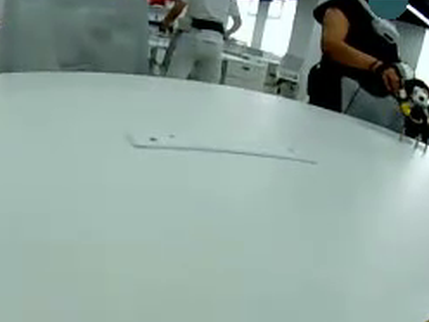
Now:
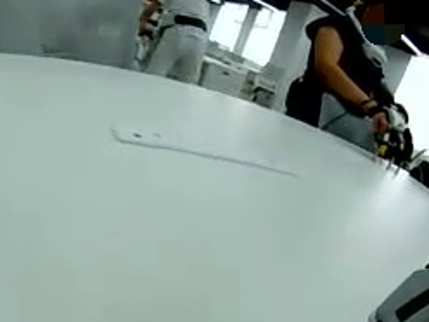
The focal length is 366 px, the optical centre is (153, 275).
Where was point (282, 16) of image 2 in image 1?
[293, 4]
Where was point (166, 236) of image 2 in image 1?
[189, 236]
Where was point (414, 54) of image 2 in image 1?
[428, 27]
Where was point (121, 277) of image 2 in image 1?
[144, 282]
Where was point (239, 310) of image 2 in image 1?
[266, 305]
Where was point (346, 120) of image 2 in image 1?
[367, 101]
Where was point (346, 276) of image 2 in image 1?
[379, 260]
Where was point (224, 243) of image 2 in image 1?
[249, 238]
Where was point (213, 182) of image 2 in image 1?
[236, 178]
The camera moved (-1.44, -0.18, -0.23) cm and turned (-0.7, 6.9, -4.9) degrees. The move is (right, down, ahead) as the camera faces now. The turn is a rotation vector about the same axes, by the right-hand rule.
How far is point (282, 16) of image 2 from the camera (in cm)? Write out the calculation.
Match in image 1: (293, 4)
Lens distortion: too large to triangulate
Depth by eye ≈ 492.9 cm
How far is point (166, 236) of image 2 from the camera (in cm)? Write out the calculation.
Match in image 1: (189, 236)
Lens distortion: small
Without the rotation = (189, 236) rotated by (0.7, -6.9, 4.9) degrees = (148, 233)
Shift in x = 148 - 166 = -18 px
Pixels from centre = 148 - 153 = -5 px
Depth = (focal length · move right - pixels from centre · move ahead) / shift = (366 · (-1.44) - (-5) · (-0.23)) / (-18) = (-527.04 - 1.15) / (-18) = -528.19 / (-18) = 29.3 cm
